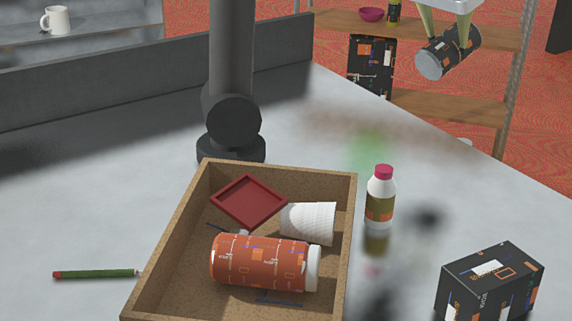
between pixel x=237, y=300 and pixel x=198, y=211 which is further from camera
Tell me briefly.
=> It would be pixel x=198, y=211.
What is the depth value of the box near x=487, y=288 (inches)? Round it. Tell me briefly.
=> Looks like 32 inches.
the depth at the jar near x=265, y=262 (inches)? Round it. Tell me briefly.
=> 34 inches or so.
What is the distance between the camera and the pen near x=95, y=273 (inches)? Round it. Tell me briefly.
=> The pen near x=95, y=273 sits about 36 inches away.
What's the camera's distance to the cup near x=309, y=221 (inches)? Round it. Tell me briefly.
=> 38 inches or so.
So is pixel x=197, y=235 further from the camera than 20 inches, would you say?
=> yes
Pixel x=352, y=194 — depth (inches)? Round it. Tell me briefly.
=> Roughly 39 inches from the viewpoint.
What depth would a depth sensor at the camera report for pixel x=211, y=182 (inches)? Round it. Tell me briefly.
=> I'd estimate 43 inches.
